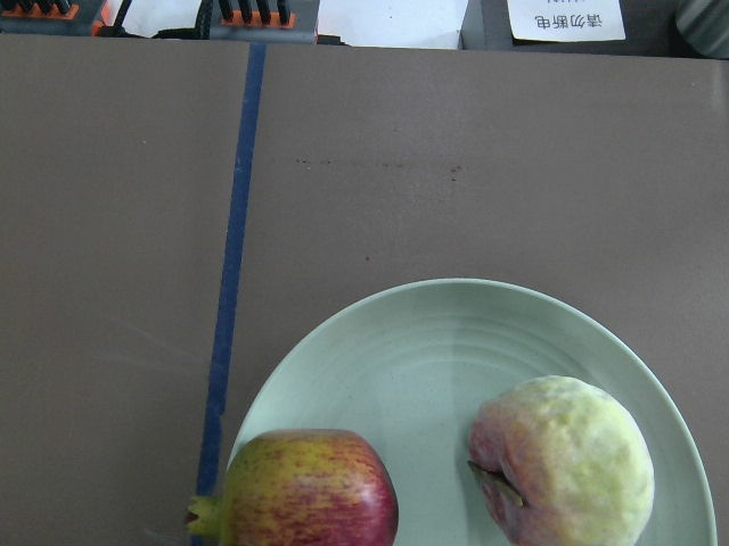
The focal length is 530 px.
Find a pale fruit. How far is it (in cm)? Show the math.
Position in the image: (563, 466)
Edge pixels: (472, 460), (650, 460)
Apparent size = 650 − 472 = 178 px
True size ≈ 7.5 cm
Depth = focal length × true size ÷ apparent size = 530 × 7.5 ÷ 178 = 22.3 cm
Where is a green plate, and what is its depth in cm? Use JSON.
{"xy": [399, 370], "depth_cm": 27.9}
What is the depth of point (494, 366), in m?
0.281
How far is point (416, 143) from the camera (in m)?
0.317
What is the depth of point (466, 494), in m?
0.268
